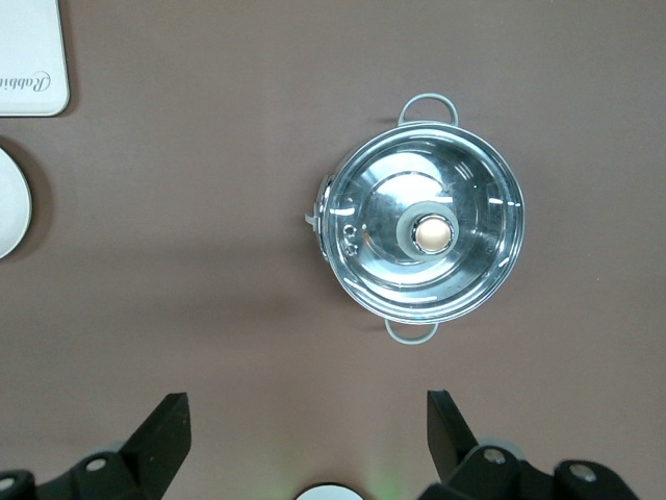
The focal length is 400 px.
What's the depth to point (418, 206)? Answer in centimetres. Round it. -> Depth: 44 centimetres.
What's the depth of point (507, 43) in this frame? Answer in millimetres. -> Estimated at 565 millimetres.
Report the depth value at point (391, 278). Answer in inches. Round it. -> Estimated at 22 inches.
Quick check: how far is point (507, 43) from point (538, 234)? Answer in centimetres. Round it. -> It comes to 28 centimetres.
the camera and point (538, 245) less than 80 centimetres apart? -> yes
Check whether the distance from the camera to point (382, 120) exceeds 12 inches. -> yes
